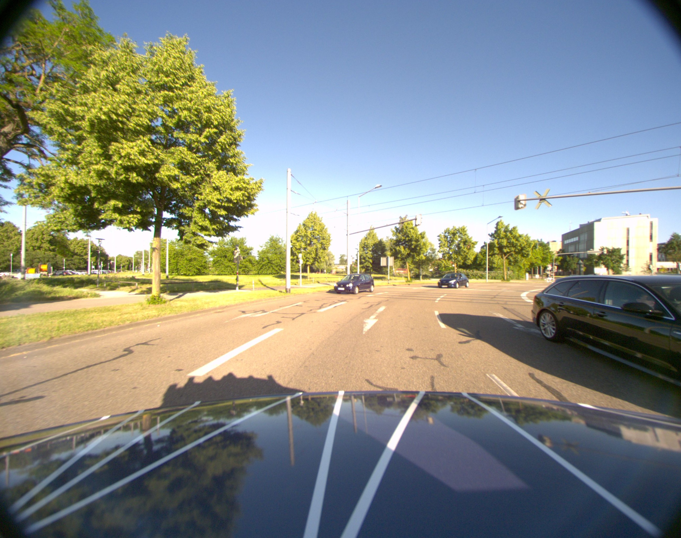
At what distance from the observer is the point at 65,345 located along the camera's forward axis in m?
5.46

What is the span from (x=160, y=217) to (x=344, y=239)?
48.6 ft

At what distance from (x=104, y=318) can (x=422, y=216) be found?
19.4m

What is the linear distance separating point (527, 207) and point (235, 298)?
1921 cm

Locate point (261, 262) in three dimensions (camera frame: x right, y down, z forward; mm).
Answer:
(-18445, -2160, 54853)

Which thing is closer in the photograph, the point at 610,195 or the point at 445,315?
the point at 445,315

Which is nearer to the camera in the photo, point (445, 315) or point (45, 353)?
point (45, 353)

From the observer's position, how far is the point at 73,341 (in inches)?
225

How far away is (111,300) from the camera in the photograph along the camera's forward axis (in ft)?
42.2

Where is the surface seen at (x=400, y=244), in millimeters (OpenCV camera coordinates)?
(8651, -4002, 35021)

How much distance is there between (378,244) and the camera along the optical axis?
38532 mm

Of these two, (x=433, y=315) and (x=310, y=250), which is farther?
(x=310, y=250)

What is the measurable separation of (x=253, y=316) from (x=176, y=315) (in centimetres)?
268

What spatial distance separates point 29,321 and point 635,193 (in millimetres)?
26186

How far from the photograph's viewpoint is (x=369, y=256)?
1516 inches

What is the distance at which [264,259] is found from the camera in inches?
2199

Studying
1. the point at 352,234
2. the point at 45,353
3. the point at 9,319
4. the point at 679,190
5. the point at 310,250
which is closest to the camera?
the point at 45,353

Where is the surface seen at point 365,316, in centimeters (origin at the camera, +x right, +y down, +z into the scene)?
(85, 164, 879)

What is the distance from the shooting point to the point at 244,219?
38.5 ft

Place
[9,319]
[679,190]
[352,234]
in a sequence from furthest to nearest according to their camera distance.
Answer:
[352,234]
[679,190]
[9,319]

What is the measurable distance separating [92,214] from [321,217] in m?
25.9

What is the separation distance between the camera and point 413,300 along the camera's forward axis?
13424 millimetres

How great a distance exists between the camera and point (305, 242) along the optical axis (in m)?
32.2
